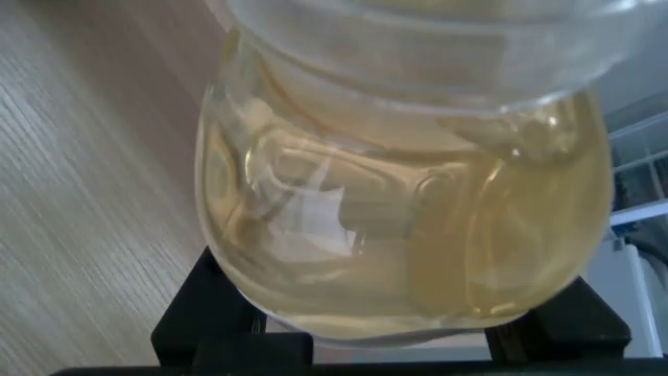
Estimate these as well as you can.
The spot at <151, 277> lies at roughly 32.2 centimeters from the camera.
The photo places the spot at <22, 177> at a depth of 28.6 centimeters.
The spot at <164, 39> is at a depth of 43.0 centimeters.
Along the camera's viewing axis, the spot at <146, 104> is 38.1 centimeters out.
The segment joining the spot at <186, 130> and the spot at <146, 104> has a length of 4.8 centimeters.
